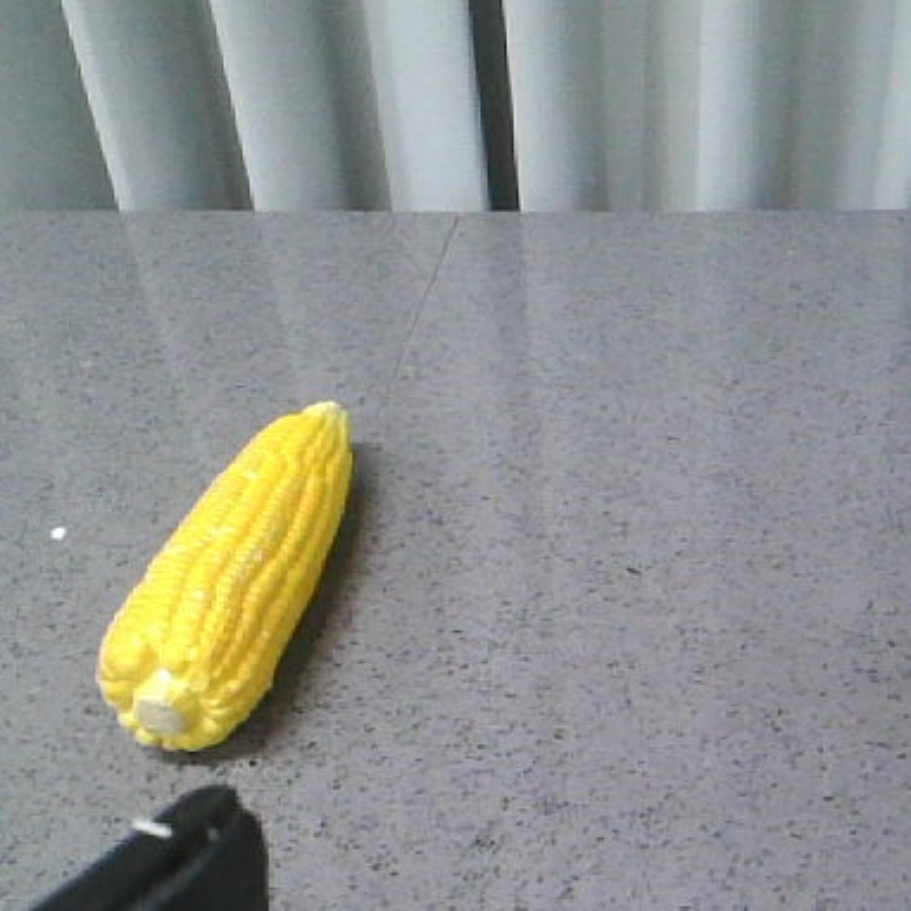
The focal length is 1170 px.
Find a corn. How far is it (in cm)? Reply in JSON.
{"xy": [193, 641], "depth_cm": 35.1}
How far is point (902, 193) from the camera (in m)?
0.730
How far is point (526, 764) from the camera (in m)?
0.368
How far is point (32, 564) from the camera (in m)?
0.452
